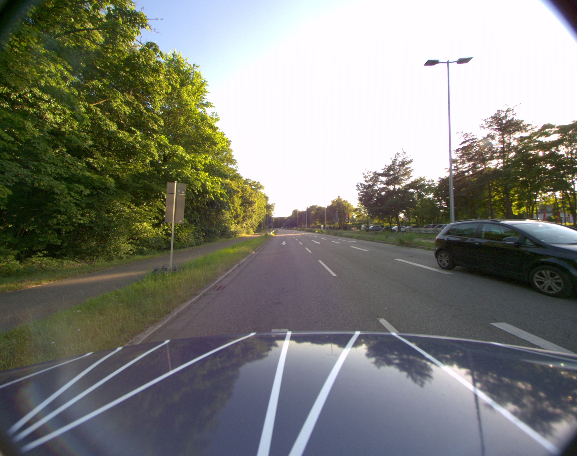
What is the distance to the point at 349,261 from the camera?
934 centimetres

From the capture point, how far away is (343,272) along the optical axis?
719 cm

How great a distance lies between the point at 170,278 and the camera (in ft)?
19.7

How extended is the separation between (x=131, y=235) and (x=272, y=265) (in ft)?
24.6

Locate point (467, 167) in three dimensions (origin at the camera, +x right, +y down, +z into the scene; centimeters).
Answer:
(3560, -1267, 4065)

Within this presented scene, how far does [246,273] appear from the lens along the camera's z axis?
767 centimetres

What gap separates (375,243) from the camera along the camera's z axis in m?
17.2

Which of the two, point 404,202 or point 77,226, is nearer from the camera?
point 77,226

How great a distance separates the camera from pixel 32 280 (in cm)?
609

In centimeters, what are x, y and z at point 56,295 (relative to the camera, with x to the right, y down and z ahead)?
(-571, 160, 497)

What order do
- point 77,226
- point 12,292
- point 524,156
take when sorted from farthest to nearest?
point 524,156 > point 77,226 > point 12,292

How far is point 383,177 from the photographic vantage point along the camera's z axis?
4066 centimetres

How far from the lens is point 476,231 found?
5.59 meters

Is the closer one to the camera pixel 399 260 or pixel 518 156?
pixel 399 260

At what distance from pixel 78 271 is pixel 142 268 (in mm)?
1989

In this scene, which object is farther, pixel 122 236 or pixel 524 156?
pixel 524 156

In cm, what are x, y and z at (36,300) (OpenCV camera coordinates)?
(-577, 161, 462)

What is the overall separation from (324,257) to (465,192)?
4326 cm

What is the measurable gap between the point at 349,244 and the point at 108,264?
1564 cm

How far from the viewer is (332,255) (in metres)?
11.6

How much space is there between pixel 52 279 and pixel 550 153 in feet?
160

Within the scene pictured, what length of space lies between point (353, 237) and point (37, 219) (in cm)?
2379

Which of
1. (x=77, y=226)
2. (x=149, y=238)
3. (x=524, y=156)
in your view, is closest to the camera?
(x=77, y=226)
